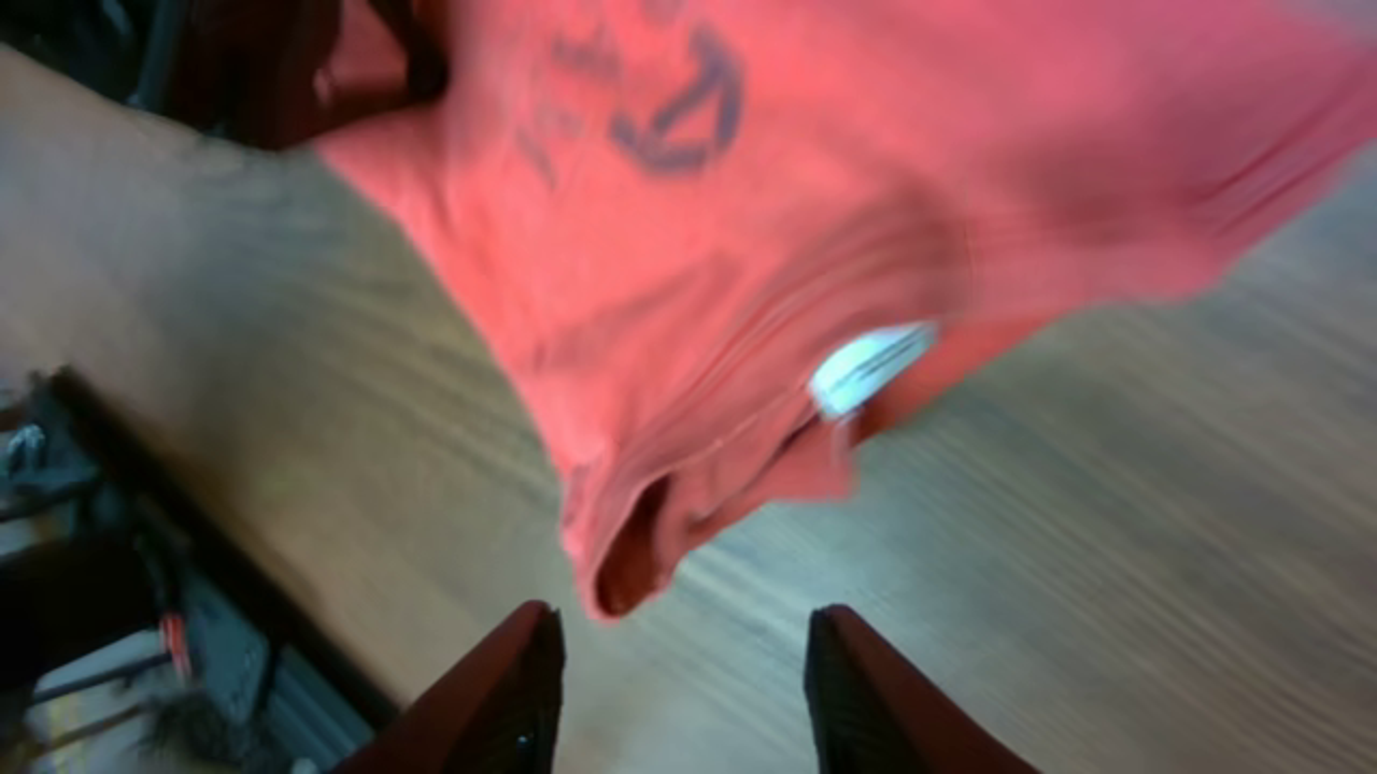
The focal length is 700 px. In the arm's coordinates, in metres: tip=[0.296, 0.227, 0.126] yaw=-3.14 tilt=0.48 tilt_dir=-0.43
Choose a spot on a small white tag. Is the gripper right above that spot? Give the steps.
Small white tag: at (853, 375)
Spot straight below the gripper: (865, 416)
Error right in the image ~ 0.000 m
Error up in the image ~ 0.017 m
Image right, in the arm's axes = (cos(yaw), sin(yaw)) = (cos(-3.14), sin(-3.14)) = (-1.000, -0.002)
Image up, in the arm's axes = (-sin(yaw), cos(yaw)) = (0.002, -1.000)
Move = error right * image right + error up * image up = 0.000 * (-1.000, -0.002) + 0.017 * (0.002, -1.000) = (0.000, -0.017) m
Goal = tip + move = (0.296, 0.227) + (0.000, -0.017) = (0.296, 0.210) m
Length of the move = sqrt(0.000**2 + (-0.017)**2) = 0.017 m
Lined up (within 0.02 m)? 0.017 < 0.02, so yes
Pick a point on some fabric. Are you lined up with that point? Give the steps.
Fabric: at (711, 183)
Spot straight below the gripper: (865, 416)
Error right in the image ~ -0.049 m
Error up in the image ~ 0.066 m
Image right, in the arm's axes = (cos(yaw), sin(yaw)) = (cos(-3.14), sin(-3.14)) = (-1.000, -0.002)
Image up, in the arm's axes = (-sin(yaw), cos(yaw)) = (0.002, -1.000)
Move = error right * image right + error up * image up = -0.049 * (-1.000, -0.002) + 0.066 * (0.002, -1.000) = (0.049, -0.066) m
Goal = tip + move = (0.296, 0.227) + (0.049, -0.066) = (0.345, 0.161) m
Length of the move = sqrt(0.049**2 + (-0.066)**2) = 0.082 m
Lined up (within 0.02 m)? 0.082 >= 0.02, so no
